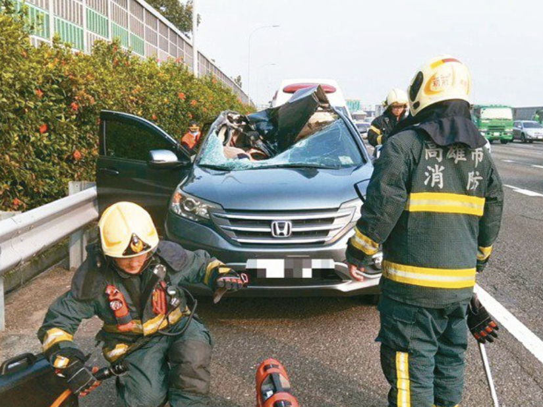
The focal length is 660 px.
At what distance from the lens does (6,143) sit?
20.1ft

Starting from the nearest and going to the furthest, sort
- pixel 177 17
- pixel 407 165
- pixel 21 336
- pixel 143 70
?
pixel 407 165, pixel 21 336, pixel 143 70, pixel 177 17

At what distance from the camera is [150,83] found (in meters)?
12.4

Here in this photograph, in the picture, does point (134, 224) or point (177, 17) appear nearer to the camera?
point (134, 224)

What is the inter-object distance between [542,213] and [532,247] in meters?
3.43

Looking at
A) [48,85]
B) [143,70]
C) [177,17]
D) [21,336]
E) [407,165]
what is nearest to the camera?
[407,165]

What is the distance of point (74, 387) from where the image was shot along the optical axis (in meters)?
2.66

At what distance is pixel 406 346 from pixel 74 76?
589cm

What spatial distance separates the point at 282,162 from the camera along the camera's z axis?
19.2 ft

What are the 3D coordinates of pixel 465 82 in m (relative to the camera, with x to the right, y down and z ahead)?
(0.85, -0.53, 2.89)

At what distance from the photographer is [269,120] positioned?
8125mm

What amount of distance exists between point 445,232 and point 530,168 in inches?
793

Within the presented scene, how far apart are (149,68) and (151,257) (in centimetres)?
1116

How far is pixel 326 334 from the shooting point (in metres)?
4.80

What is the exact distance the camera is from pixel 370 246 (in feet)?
9.55

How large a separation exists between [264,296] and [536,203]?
9.62 m

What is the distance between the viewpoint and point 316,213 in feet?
15.7

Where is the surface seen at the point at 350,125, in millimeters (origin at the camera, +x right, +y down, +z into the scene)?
(785, -772, 6531)

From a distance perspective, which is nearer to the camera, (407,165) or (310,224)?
(407,165)

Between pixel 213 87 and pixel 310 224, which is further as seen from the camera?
pixel 213 87

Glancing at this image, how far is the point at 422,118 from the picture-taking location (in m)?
2.93

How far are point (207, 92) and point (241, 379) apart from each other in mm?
18033

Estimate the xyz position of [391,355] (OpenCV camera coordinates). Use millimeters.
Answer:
(531, 675, 2936)
